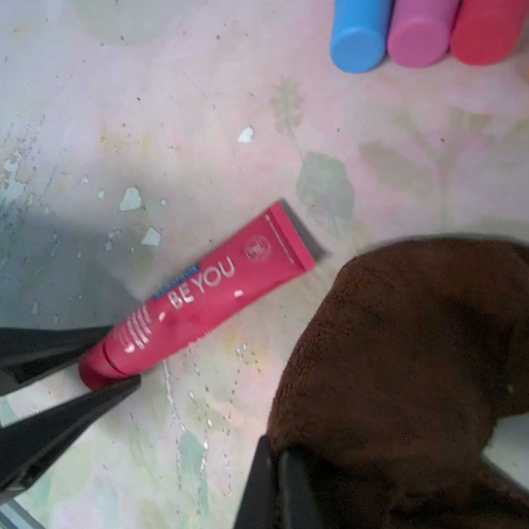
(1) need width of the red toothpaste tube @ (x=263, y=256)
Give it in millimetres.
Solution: About 35 mm across.
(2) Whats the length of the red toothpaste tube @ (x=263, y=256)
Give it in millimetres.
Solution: It measures roughly 154 mm.
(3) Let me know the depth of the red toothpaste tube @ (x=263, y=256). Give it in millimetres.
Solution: Roughly 172 mm.
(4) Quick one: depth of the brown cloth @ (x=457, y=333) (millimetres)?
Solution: The brown cloth @ (x=457, y=333) sits about 131 mm away.
